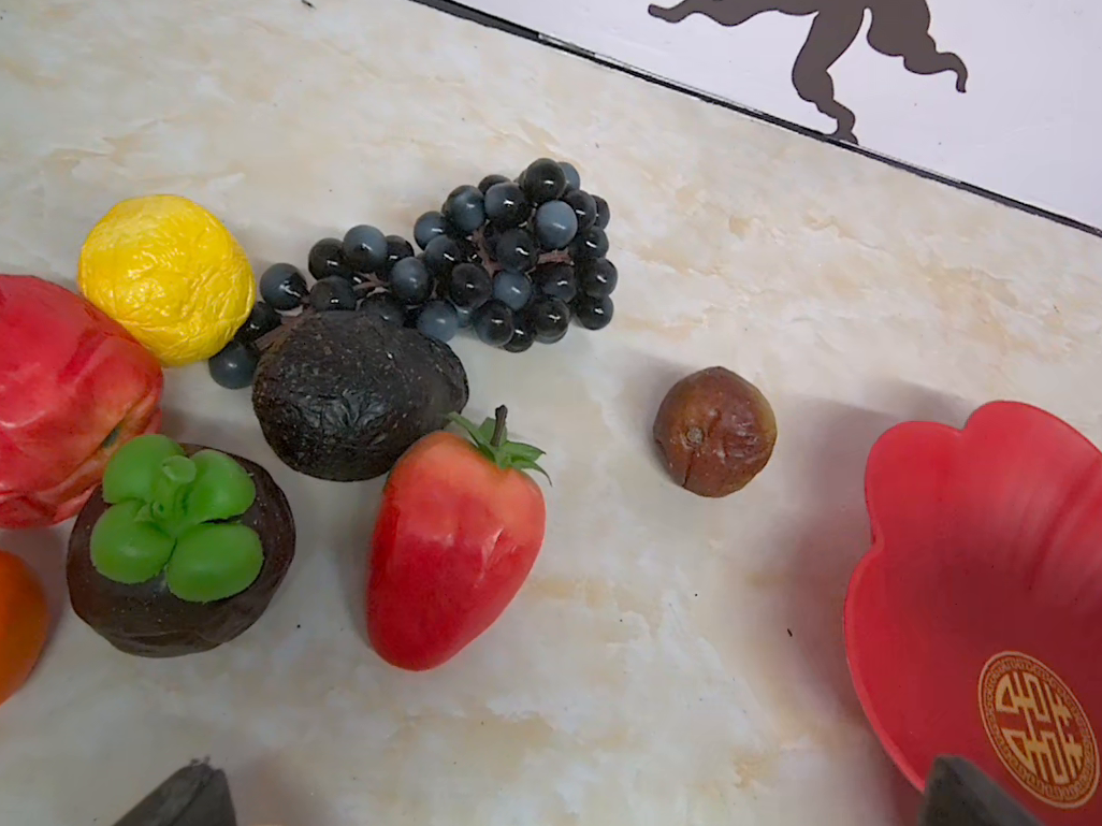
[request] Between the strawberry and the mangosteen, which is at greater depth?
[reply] strawberry
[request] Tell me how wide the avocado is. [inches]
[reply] 2.5
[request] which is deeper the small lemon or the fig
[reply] fig
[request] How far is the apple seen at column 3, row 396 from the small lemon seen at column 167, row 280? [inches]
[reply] 2.5
